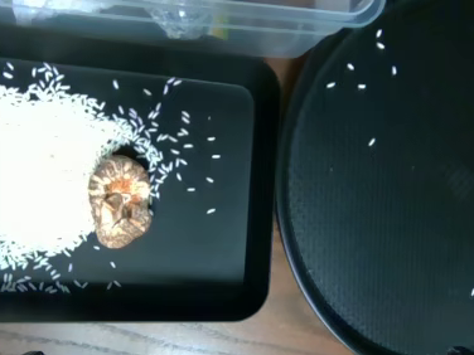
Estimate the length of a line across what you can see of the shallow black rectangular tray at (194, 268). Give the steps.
True size ≈ 19.4 cm
Opposite edges: (59, 34), (59, 320)
Size in the image = 320 − 34 = 286 px
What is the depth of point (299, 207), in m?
0.34
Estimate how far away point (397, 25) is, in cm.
33.8
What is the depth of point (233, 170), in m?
0.32
